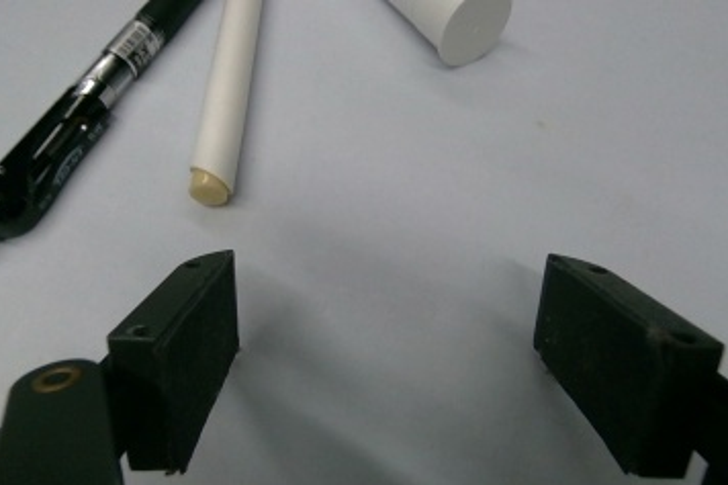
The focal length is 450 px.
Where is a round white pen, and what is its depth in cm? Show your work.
Position in the image: (215, 156)
Endpoints: (205, 98), (245, 105)
Apparent span = sqrt((245 - 205)^2 + (105 - 98)^2) = 41 px
Actual span: about 1.2 cm
Depth = focal length * actual span / apparent span = 450 * 1.2 / 41 = 13.2 cm
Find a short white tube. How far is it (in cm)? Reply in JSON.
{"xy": [463, 25], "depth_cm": 13.6}
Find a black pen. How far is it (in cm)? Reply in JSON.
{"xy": [5, 209], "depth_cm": 11.7}
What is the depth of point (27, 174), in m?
0.121
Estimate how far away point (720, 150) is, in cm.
13.4
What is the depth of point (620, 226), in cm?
12.2
